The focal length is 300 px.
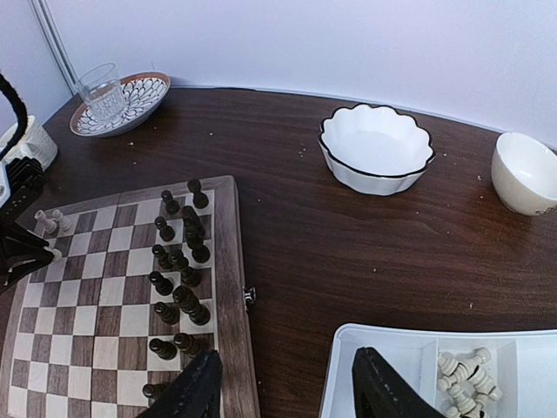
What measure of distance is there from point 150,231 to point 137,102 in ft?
1.12

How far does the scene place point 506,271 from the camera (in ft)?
0.83

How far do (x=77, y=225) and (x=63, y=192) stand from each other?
130mm

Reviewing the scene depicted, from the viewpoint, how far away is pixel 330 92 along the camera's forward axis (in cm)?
49.2

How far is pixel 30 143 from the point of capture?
367mm

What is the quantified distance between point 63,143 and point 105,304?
1.351 ft

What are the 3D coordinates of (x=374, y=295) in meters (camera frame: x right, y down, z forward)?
(0.085, 0.082, 0.257)

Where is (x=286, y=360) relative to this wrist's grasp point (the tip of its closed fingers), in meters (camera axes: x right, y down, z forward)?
(0.002, 0.074, 0.134)

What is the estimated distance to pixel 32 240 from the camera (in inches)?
8.68

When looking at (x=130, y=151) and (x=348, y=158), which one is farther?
(x=130, y=151)

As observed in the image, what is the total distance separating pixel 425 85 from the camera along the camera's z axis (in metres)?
0.42

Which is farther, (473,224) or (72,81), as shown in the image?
(72,81)

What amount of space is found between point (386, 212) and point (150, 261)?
253 millimetres

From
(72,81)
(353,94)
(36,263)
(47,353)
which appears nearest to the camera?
(47,353)

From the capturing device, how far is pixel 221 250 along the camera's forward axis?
10.61 inches

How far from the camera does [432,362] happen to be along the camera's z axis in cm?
18.7

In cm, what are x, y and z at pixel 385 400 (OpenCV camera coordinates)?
(2.7, 5.1, 6.3)

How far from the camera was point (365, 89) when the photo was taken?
0.47 metres

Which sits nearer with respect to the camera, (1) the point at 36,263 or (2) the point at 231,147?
(1) the point at 36,263

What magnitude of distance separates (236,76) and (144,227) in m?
0.36

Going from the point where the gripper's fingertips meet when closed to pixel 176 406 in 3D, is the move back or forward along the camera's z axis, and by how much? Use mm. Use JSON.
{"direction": "back", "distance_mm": 34}

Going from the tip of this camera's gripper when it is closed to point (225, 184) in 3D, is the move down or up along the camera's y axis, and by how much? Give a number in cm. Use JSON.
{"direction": "up", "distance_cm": 7.9}

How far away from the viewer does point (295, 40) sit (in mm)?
435

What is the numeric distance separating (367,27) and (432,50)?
10.9 cm

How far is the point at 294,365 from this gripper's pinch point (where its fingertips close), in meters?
0.15

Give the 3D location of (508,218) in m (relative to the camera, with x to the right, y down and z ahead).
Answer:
(0.284, 0.014, 0.296)

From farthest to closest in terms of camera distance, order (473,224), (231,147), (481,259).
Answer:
(231,147), (473,224), (481,259)
